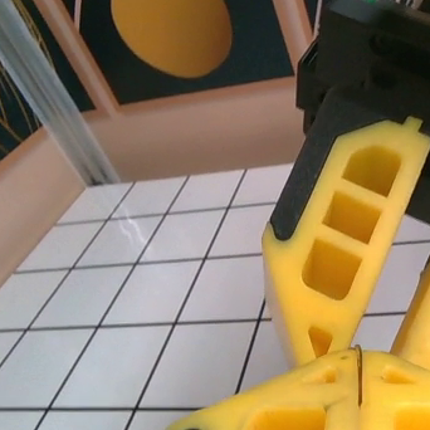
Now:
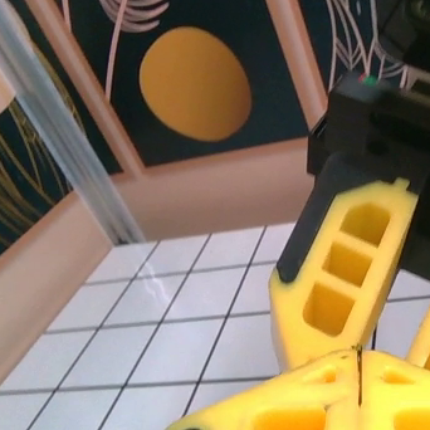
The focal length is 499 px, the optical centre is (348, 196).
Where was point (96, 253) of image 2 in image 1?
[68, 193]
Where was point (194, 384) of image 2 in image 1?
[170, 325]
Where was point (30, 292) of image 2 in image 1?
out of view
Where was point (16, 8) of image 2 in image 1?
out of view
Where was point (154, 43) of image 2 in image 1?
out of view
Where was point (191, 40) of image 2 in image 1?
out of view
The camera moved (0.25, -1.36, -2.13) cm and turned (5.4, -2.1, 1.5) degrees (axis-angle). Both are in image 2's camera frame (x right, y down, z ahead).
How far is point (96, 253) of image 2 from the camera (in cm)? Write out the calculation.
In image 1: (68, 193)
Lens distortion: small
Without the rotation = (68, 193) rotated by (-5.4, 2.1, -1.5) degrees = (91, 247)
Shift in y = 247 - 253 = -6 px, too small to triangulate
Estimated depth: about 86.8 cm
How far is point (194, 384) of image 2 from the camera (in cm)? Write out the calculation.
In image 1: (170, 325)
Lens distortion: small
Without the rotation = (170, 325) rotated by (-5.4, 2.1, -1.5) degrees = (190, 379)
Shift in y = 379 - 384 = -5 px, too small to triangulate
Estimated depth: about 55.8 cm
